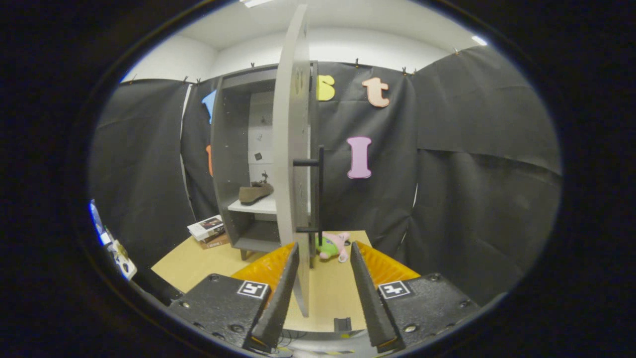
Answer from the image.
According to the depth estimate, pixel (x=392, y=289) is 6 centimetres from the camera.
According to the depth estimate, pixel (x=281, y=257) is 11 centimetres from the camera.
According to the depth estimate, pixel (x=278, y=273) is 8 centimetres from the camera.
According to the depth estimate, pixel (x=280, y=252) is 11 centimetres from the camera.
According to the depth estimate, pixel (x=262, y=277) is 8 centimetres from the camera.
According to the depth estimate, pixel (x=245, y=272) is 8 centimetres from the camera.
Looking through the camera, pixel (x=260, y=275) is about 8 centimetres away.
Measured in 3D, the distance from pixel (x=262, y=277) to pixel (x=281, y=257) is 3 centimetres.
